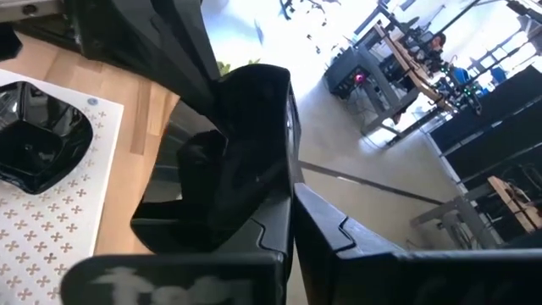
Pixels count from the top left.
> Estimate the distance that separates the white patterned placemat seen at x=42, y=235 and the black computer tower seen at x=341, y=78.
360.8 cm
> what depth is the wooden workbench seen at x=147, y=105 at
54.7 cm
